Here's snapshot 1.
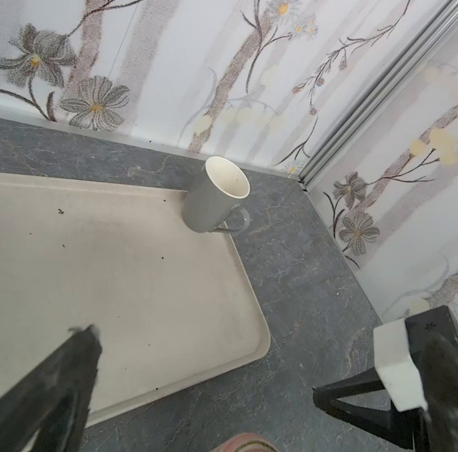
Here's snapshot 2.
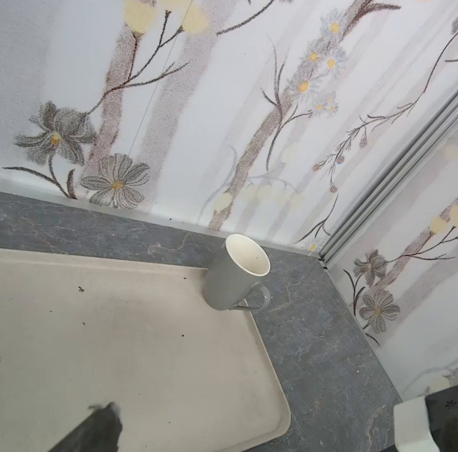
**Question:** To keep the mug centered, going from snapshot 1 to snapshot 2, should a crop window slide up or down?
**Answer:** Down

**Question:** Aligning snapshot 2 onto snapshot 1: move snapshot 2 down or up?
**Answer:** Up

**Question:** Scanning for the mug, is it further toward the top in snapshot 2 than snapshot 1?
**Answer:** No

